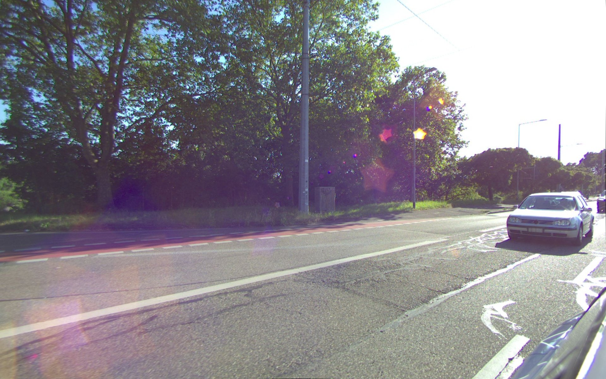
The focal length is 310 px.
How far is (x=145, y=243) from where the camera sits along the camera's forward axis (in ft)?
27.4

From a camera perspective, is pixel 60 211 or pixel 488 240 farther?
pixel 60 211

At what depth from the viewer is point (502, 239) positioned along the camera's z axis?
9245 mm

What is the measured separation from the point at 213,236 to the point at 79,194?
1078cm

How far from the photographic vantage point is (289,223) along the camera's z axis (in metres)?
13.8

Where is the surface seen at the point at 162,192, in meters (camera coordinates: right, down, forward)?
(-8.93, 0.41, 20.48)

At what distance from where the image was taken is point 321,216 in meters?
15.5

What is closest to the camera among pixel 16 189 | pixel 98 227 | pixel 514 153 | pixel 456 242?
pixel 456 242

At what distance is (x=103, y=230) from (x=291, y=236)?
728 cm

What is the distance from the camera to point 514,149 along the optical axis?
31.4 meters

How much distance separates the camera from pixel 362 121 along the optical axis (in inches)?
653

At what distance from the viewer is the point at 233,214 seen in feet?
47.6

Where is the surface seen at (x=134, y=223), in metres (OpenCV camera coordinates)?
(-6.54, 1.43, 12.47)

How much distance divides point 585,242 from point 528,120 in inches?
1263

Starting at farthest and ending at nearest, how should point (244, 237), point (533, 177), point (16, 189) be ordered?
point (533, 177) → point (16, 189) → point (244, 237)

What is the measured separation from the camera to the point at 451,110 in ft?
80.3

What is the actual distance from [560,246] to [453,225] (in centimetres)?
494

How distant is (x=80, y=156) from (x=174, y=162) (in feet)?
16.4

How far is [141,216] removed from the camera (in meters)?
13.7

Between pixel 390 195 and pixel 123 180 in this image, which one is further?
pixel 390 195

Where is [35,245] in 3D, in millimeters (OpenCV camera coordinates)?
(-6907, 1503, 8221)

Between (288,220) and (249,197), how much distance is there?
7.34 metres

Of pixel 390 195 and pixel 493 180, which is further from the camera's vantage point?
pixel 493 180
